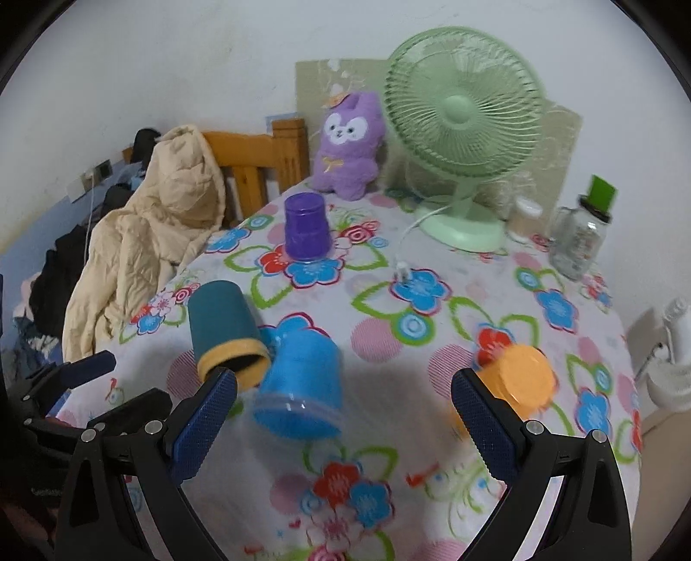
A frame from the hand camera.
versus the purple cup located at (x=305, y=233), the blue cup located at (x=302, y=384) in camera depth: closer
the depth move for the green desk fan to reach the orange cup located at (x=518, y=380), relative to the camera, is closer
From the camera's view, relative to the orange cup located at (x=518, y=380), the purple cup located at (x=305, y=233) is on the left.
